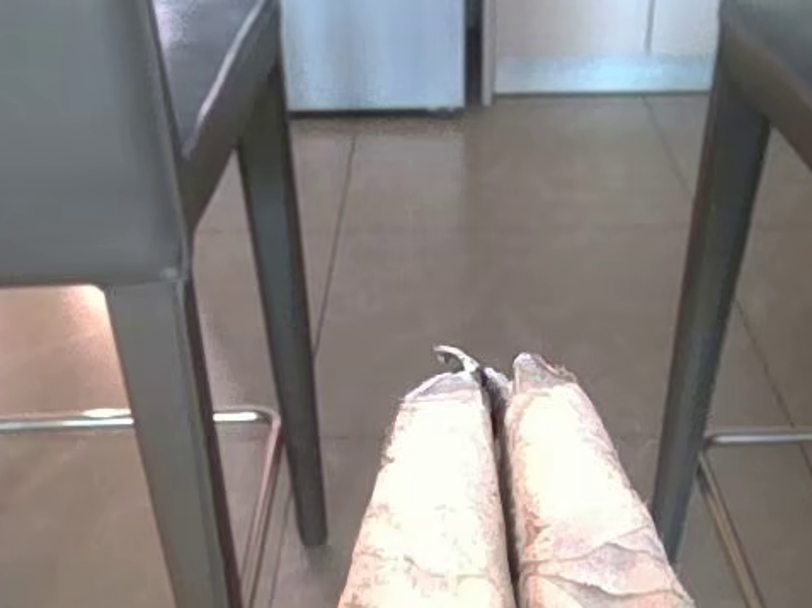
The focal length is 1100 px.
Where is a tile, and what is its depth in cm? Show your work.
Position in the image: (537, 162)
Endpoints: (353, 168), (670, 161)
Apparent size = sqrt((670 - 353)^2 + (168 - 161)^2) = 317 px
Actual size: about 59.9 cm
Depth = focal length * actual size / apparent size = 1100 * 59.9 / 317 = 207.9 cm
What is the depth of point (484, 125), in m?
2.269
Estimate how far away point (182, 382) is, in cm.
59.6
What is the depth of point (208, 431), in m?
0.635
